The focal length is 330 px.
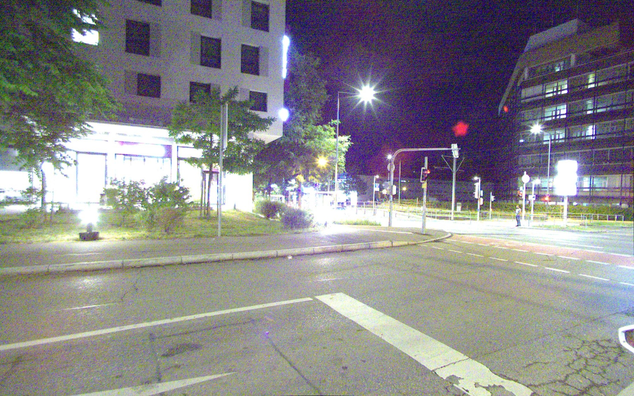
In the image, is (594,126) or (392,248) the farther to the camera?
(594,126)

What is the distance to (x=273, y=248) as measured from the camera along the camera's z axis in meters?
7.95

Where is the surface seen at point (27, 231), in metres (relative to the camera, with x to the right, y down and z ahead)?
(-7.54, 0.76, 8.40)

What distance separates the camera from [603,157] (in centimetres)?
4773

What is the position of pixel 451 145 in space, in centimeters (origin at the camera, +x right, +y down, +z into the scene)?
(1024, -409, 2527)

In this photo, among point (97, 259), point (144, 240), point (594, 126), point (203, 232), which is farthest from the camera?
point (594, 126)

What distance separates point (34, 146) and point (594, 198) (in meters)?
64.1

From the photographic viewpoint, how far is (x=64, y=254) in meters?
6.27

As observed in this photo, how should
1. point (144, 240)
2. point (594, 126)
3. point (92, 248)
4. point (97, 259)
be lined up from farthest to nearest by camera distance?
point (594, 126), point (144, 240), point (92, 248), point (97, 259)

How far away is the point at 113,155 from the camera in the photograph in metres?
18.4

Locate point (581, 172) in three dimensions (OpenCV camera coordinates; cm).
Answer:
(4074, -415, 5060)

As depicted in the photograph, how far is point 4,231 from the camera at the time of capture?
8.17 meters

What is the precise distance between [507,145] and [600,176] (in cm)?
1627

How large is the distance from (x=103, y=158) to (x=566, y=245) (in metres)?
22.0

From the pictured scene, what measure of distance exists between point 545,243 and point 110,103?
1461 centimetres

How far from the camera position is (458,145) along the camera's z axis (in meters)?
25.0

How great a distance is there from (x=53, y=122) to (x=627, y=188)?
63.8 metres

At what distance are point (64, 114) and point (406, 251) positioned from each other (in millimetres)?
10837

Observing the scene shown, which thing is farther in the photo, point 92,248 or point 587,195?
point 587,195

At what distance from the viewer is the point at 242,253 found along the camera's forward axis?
296 inches

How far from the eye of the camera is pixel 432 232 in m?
14.5

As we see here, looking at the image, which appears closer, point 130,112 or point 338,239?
point 338,239

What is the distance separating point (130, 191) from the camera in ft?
35.9
